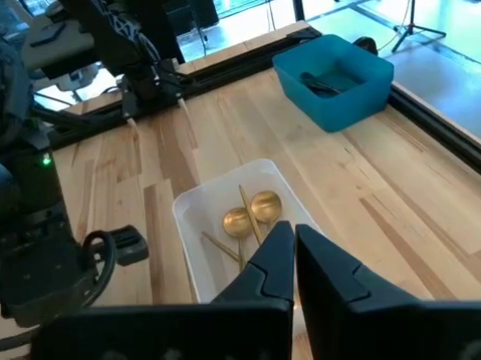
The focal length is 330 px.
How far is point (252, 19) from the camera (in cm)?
323.5
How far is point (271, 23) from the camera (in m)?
3.064
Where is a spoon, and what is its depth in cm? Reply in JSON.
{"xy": [237, 228], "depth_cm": 39.2}
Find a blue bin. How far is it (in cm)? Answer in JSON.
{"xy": [346, 67], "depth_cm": 58.2}
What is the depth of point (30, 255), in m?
0.266
